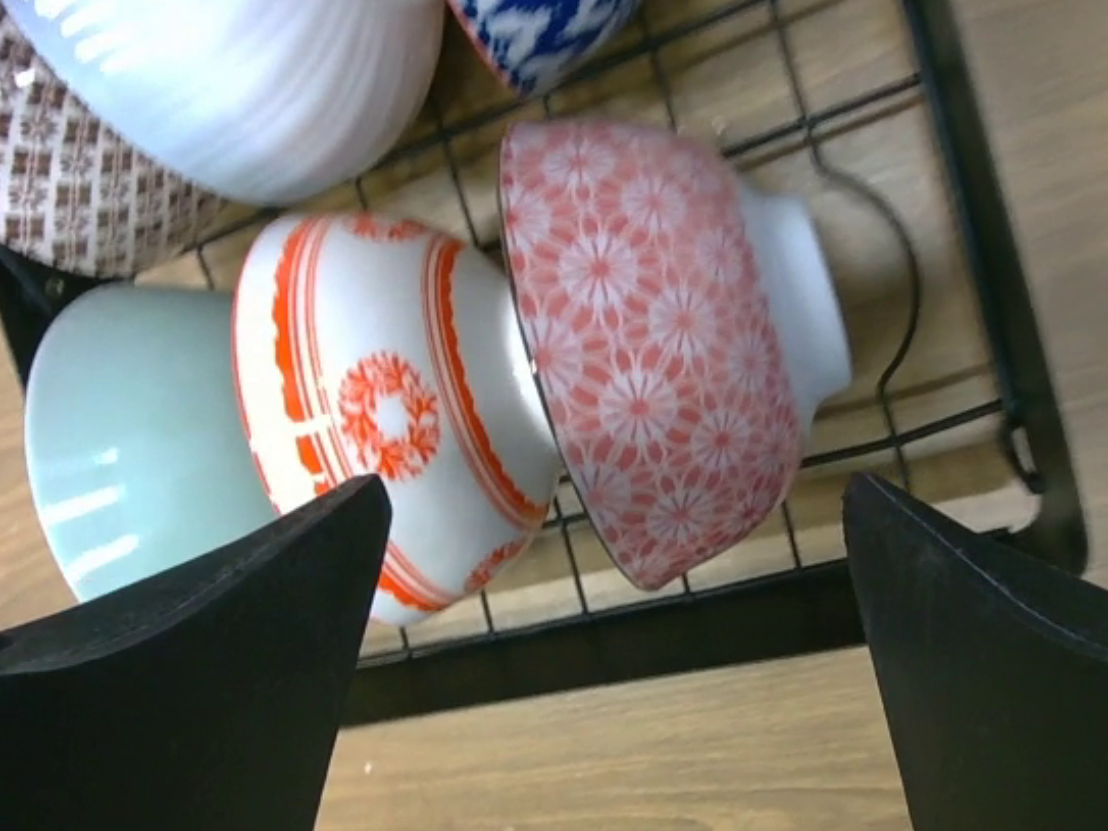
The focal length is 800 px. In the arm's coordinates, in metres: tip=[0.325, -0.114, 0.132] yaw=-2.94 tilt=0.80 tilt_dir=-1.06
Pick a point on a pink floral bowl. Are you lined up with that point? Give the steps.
Pink floral bowl: at (658, 352)
Spot straight below the gripper: (611, 492)
Offset right in the image ≈ 0.008 m
Offset up in the image ≈ 0.026 m
Image right, in the arm's axes = (cos(yaw), sin(yaw)) = (cos(-2.94), sin(-2.94)) = (-0.980, -0.200)
Image up, in the arm's axes = (-sin(yaw), cos(yaw)) = (0.200, -0.980)
Move = offset right × image right + offset up × image up = 0.008 × (-0.980, -0.200) + 0.026 × (0.200, -0.980) = (-0.003, -0.027) m
Target = tip + move = (0.325, -0.114) + (-0.003, -0.027) = (0.322, -0.141) m
Distance to move = √((-0.003)² + (-0.027)²) = 0.027 m
Lined up (within 0.02 m)? 0.027 ≥ 0.02, so no
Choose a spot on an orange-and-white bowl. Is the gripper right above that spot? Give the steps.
Orange-and-white bowl: at (405, 403)
Spot straight below the gripper: (611, 492)
Offset right in the image ≈ -0.051 m
Offset up in the image ≈ 0.012 m
Image right, in the arm's axes = (cos(yaw), sin(yaw)) = (cos(-2.94), sin(-2.94)) = (-0.980, -0.200)
Image up, in the arm's axes = (-sin(yaw), cos(yaw)) = (0.200, -0.980)
Move = offset right × image right + offset up × image up = -0.051 × (-0.980, -0.200) + 0.012 × (0.200, -0.980) = (0.052, -0.002) m
Target = tip + move = (0.325, -0.114) + (0.052, -0.002) = (0.377, -0.116) m
Distance to move = √(0.052² + (-0.002)²) = 0.052 m
Lined up (within 0.02 m)? 0.052 ≥ 0.02, so no
